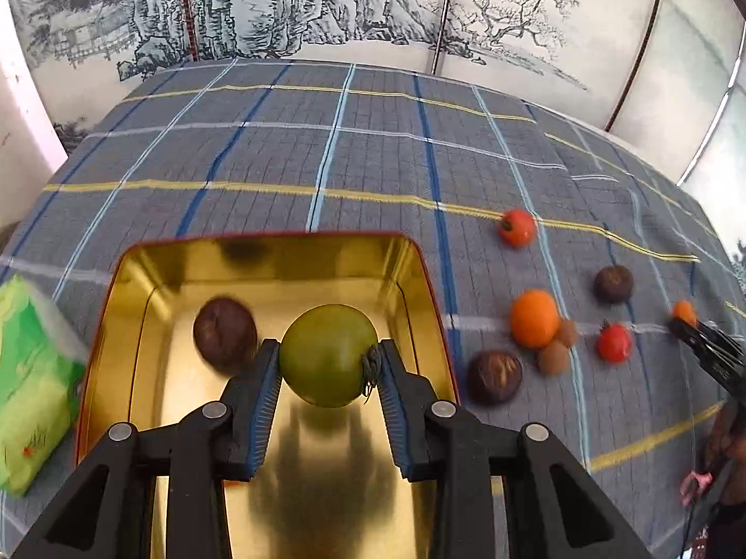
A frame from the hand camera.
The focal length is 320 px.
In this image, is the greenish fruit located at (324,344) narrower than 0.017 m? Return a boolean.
false
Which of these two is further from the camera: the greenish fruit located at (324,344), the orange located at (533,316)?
the orange
